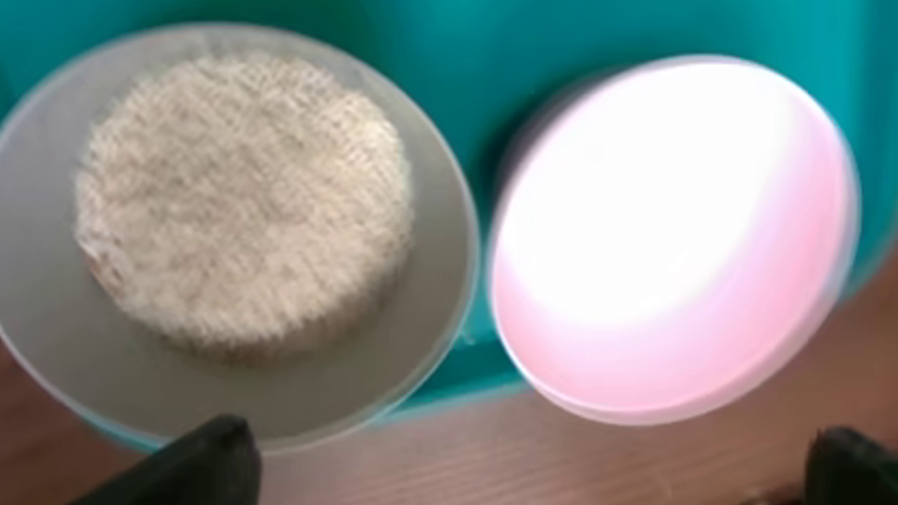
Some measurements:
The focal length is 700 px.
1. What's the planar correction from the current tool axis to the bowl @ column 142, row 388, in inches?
4.5 inches left, then 2.5 inches down
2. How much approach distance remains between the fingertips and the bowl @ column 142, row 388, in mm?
Approx. 87 millimeters
